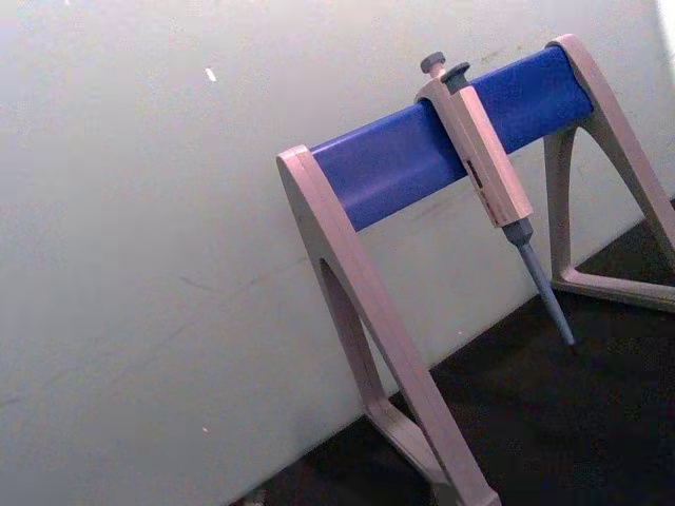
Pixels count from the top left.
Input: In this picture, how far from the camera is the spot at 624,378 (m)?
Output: 0.249 m
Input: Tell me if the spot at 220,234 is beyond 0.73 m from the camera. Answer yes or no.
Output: no
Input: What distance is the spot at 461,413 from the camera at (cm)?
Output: 27.9 cm
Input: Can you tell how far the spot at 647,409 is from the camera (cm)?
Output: 22.9 cm
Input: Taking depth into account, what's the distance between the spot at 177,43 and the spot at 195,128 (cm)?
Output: 6.3 cm
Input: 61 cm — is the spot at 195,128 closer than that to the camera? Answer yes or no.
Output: yes
